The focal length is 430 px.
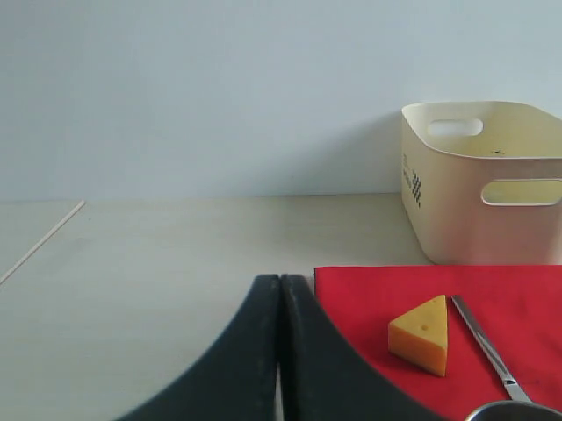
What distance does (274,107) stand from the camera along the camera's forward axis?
64.9 cm

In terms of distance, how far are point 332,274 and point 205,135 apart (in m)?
0.32

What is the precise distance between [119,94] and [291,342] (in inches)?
25.33

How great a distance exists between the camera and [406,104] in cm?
63.7

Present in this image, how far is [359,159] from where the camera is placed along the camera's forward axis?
676 millimetres

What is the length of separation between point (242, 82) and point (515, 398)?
0.50 meters

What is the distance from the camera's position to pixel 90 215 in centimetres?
67.9

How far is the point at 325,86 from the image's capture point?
2.074 ft

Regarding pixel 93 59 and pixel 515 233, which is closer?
pixel 515 233

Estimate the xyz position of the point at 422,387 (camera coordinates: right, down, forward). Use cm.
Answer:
(11.3, 15.4, 34.3)

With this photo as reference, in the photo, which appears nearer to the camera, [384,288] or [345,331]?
[345,331]

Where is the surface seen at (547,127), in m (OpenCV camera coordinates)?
(0.346, -0.082, 0.563)

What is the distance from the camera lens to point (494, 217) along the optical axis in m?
0.46

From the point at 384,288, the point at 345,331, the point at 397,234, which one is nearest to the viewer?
the point at 345,331

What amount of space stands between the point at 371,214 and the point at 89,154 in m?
0.45

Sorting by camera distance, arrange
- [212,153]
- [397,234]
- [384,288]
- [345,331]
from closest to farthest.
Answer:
[345,331] → [384,288] → [397,234] → [212,153]

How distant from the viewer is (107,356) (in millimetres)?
407

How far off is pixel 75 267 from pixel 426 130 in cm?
52.5

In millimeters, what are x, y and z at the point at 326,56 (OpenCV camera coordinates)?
(66, -191, 614)

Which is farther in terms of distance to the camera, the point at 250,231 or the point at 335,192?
the point at 335,192

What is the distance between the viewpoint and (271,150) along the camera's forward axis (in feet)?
2.22

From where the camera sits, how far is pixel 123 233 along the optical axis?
0.62 metres

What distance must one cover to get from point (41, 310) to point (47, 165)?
1.025ft
